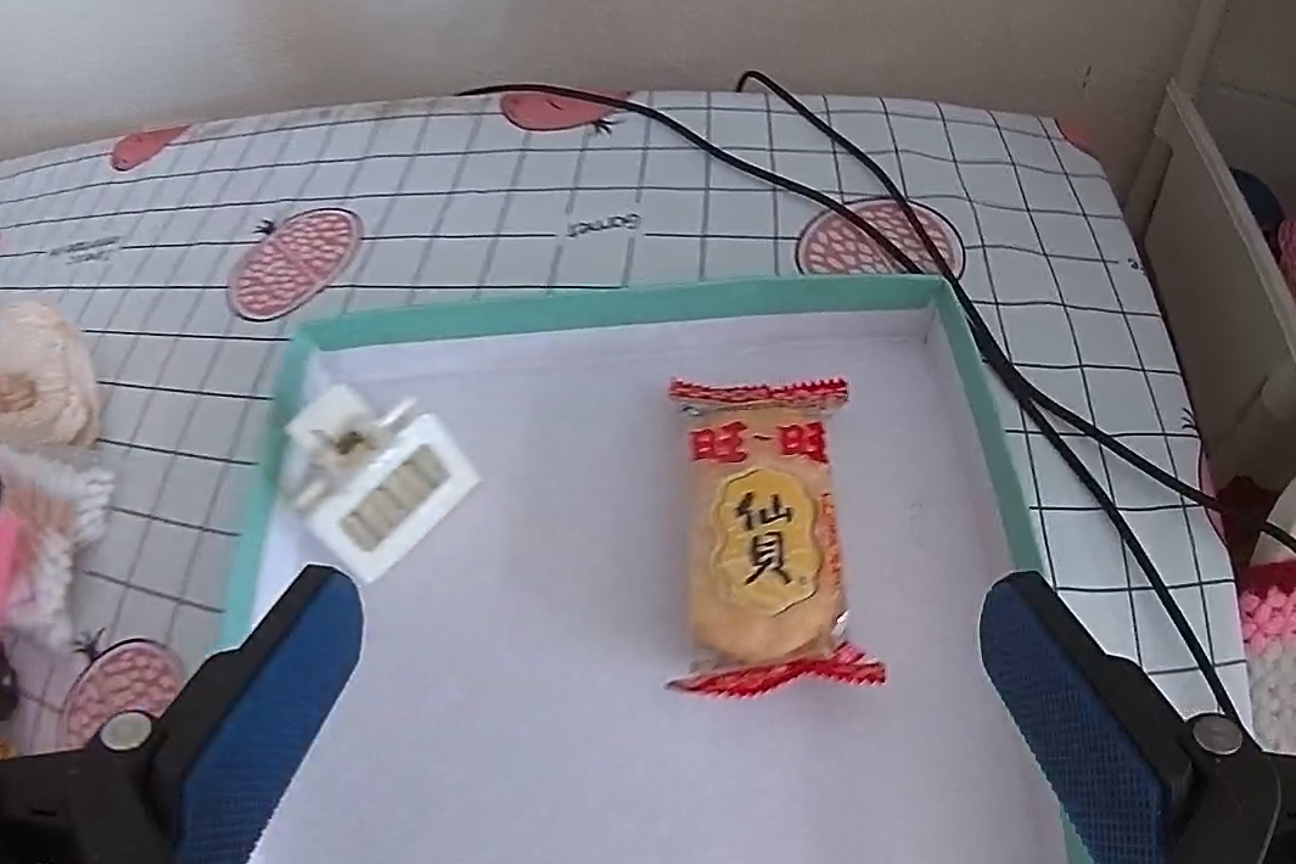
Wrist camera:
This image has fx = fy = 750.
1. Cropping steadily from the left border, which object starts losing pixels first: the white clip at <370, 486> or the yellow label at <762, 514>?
The white clip
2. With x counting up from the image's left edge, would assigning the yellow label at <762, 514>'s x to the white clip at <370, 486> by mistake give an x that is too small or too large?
Too large
